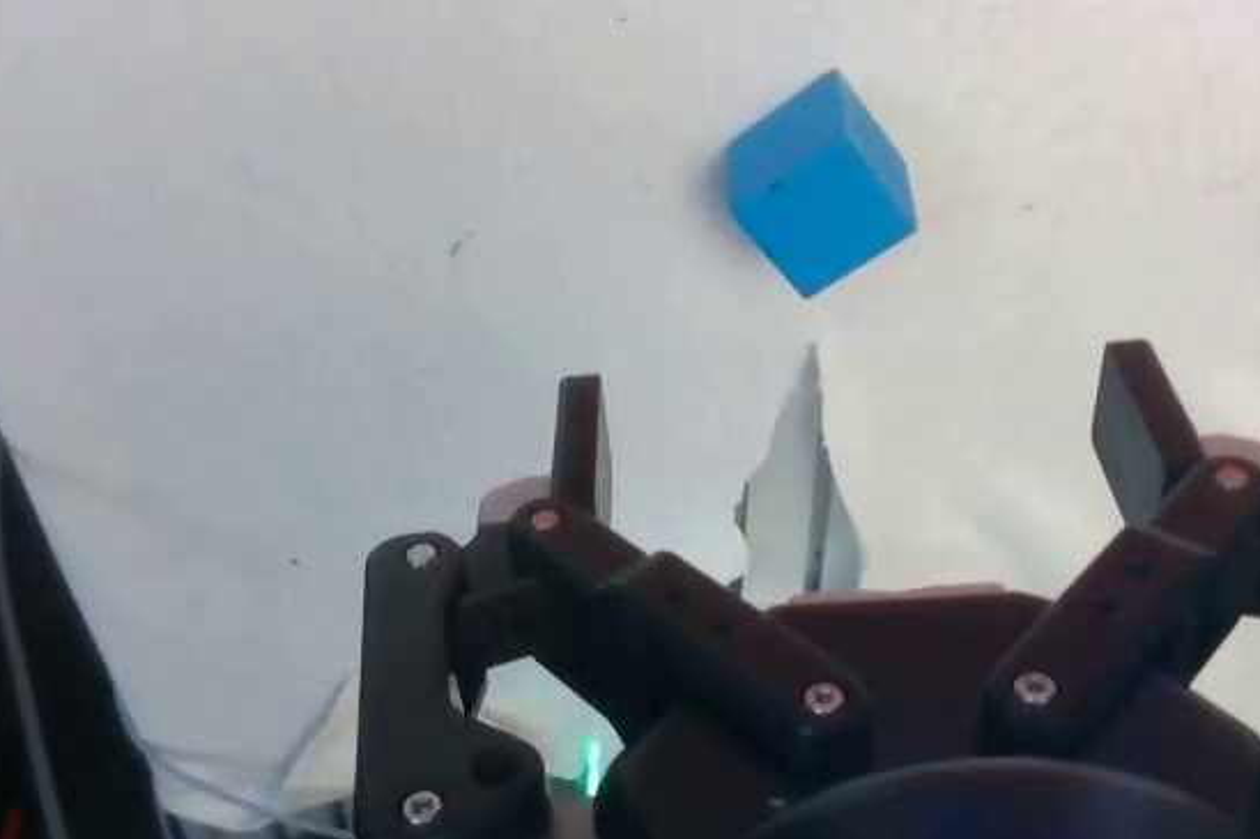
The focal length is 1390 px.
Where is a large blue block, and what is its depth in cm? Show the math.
Position in the image: (817, 173)
Endpoints: (766, 115), (869, 259)
Span in the image = √((869 − 766)² + (259 − 115)²) = 177 px
True span ≈ 6.7 cm
Distance from the camera = focal length × true span ÷ span in the image = 1390 × 6.7 ÷ 177 = 52.6 cm
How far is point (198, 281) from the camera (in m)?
0.586
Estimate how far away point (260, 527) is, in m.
0.689
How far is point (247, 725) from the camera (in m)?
0.804
